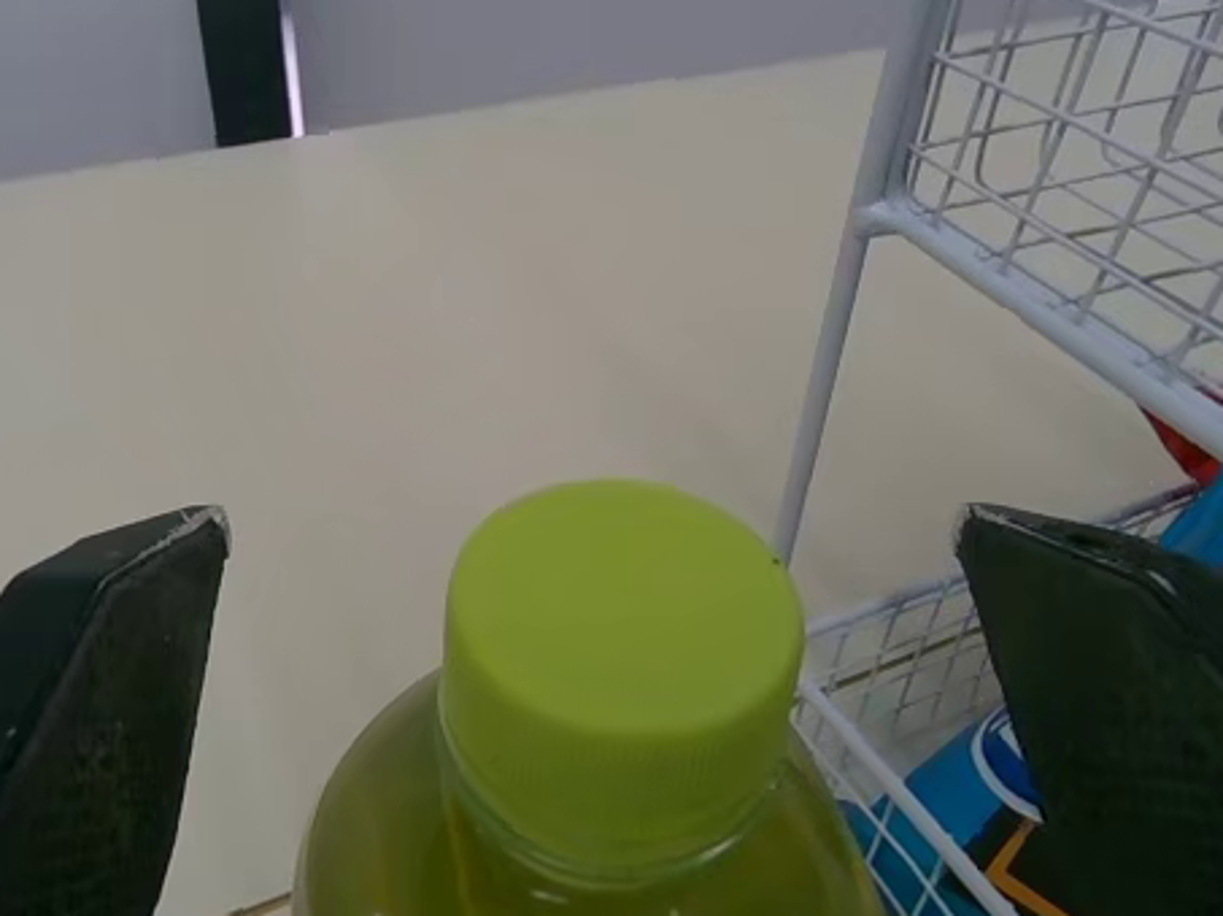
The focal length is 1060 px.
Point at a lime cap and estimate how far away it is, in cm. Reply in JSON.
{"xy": [624, 620], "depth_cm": 7.9}
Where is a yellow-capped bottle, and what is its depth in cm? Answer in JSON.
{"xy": [584, 871], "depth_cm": 8.1}
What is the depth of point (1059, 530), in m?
0.087
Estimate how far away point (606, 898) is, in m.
0.084
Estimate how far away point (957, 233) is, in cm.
15.2
